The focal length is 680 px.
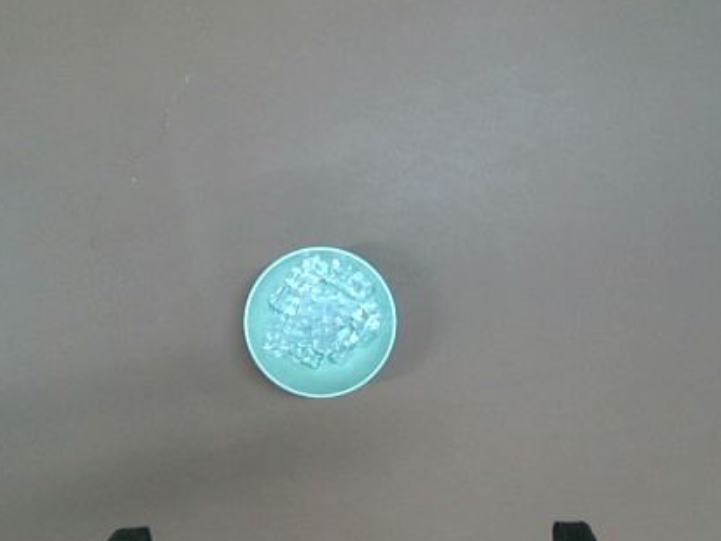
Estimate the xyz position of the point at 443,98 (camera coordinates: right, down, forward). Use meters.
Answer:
(0.079, -0.162, 0.641)

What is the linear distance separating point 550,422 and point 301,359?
252 millimetres

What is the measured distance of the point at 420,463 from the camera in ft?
2.151

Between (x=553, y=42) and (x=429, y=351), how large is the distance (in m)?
0.317

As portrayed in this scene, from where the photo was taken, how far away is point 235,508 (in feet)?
2.151

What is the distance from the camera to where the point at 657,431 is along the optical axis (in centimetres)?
65.6

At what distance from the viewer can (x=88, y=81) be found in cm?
63.7

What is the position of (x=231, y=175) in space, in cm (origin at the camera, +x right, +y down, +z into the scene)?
(-11.9, -8.8, 64.2)

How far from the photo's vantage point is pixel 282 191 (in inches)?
25.33

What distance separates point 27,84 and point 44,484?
0.373 metres

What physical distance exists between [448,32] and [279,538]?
0.512 metres

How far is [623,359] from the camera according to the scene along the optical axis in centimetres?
65.3

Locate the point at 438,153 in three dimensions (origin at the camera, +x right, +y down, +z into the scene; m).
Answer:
(0.075, -0.111, 0.643)

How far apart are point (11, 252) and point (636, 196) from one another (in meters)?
0.593

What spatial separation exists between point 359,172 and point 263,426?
0.259 m

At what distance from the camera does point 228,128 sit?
64.0cm

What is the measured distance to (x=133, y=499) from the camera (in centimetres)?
65.4

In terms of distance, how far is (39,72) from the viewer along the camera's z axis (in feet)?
2.087
